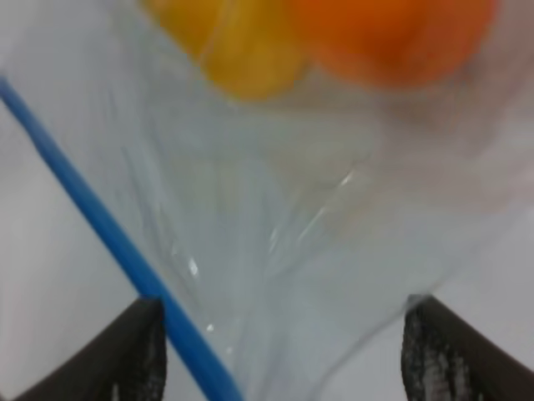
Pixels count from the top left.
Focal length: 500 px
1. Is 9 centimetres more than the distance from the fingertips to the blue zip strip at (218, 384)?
no
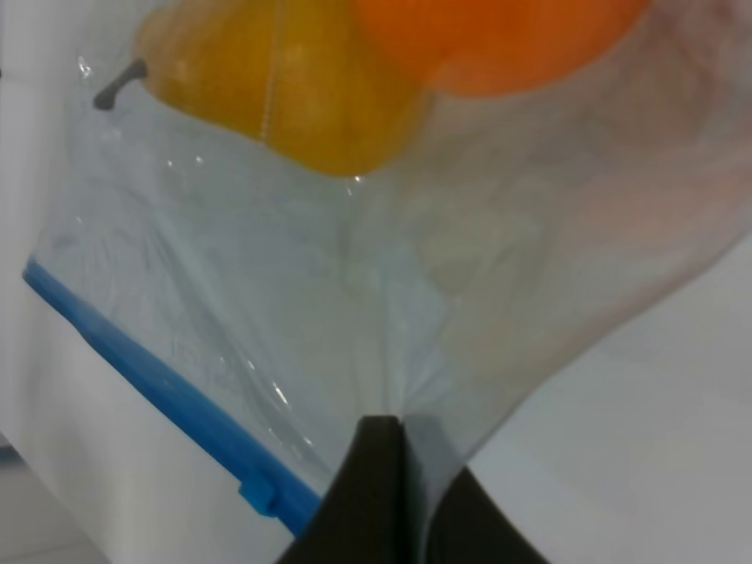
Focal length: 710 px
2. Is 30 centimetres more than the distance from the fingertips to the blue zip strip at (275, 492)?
yes
